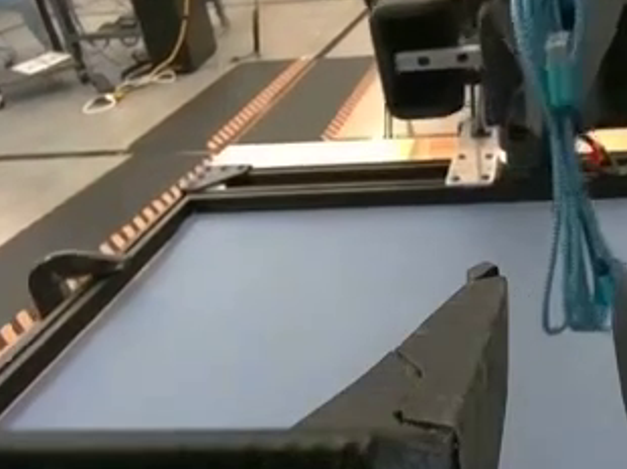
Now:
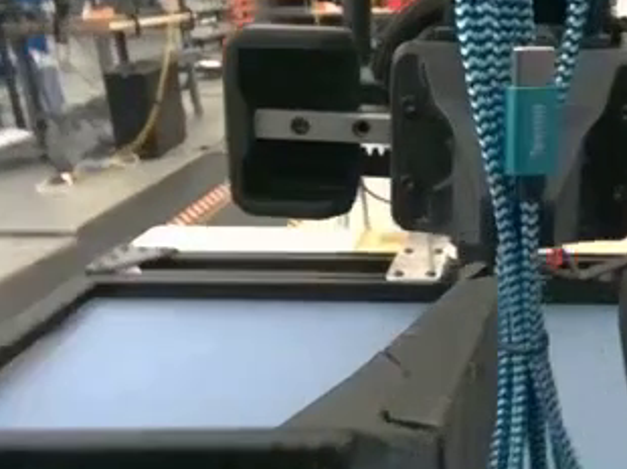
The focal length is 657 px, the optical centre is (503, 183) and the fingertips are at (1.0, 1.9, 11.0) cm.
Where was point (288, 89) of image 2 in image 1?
[413, 39]
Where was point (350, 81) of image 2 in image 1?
[451, 27]
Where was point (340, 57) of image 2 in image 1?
[442, 13]
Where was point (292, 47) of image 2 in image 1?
[415, 15]
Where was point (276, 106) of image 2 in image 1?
[406, 49]
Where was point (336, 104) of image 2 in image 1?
[444, 42]
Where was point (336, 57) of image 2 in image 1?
[440, 13]
